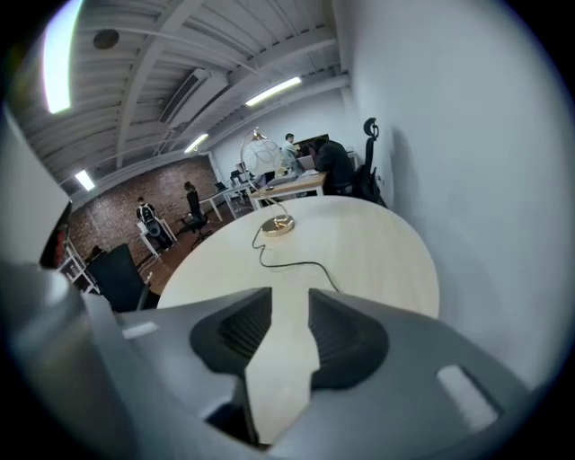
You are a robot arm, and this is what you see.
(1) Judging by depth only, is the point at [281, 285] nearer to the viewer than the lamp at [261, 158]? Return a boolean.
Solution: True
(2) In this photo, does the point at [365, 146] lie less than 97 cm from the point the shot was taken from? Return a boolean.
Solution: False
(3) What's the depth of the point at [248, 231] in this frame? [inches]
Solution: Approximately 25.6 in.
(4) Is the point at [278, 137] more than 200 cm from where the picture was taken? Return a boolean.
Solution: True
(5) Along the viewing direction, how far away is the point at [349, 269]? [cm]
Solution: Close to 30.0 cm.
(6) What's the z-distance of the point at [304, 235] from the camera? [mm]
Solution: The camera is 484 mm from the point at [304, 235].
